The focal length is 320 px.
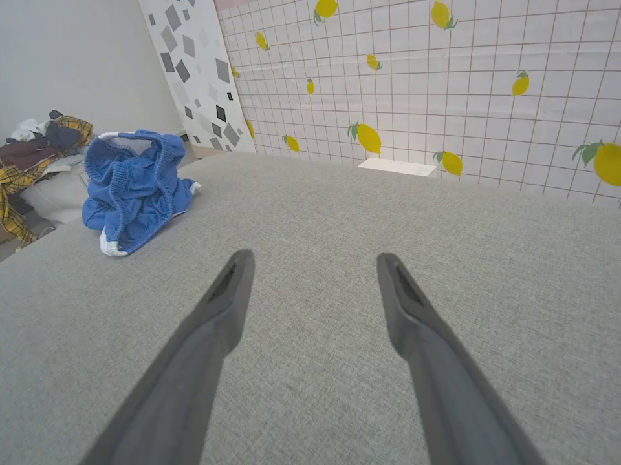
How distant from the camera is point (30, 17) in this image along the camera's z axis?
1328mm

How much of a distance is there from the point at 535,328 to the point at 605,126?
65.8 cm

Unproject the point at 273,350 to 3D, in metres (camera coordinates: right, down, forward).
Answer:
(-0.024, 0.078, 0.210)

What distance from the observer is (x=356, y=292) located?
0.237 meters

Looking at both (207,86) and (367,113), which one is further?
(207,86)

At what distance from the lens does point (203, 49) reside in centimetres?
121.0

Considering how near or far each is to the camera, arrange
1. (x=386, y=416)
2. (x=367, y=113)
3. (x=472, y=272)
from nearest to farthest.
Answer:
(x=386, y=416) → (x=472, y=272) → (x=367, y=113)

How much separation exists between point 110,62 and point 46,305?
1.803 meters

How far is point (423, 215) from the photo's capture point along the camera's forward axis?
30.8cm

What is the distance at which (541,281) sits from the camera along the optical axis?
219 millimetres

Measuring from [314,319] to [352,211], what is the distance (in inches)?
5.65

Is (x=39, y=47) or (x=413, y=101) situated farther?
(x=39, y=47)

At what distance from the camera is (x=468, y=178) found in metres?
0.836

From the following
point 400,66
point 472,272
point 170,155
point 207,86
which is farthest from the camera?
point 207,86

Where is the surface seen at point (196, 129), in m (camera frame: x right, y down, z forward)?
(-0.560, -0.511, 1.566)

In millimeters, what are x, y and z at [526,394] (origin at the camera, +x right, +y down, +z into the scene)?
(109, 82, 161)

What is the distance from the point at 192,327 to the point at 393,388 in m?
0.139

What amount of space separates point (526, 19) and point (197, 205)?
69.9 cm

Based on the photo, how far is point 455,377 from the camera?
67mm

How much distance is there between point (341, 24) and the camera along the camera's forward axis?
2.728 feet

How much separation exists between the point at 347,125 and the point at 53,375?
0.932 meters

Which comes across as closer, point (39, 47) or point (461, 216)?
point (461, 216)

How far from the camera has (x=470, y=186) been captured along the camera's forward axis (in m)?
0.362
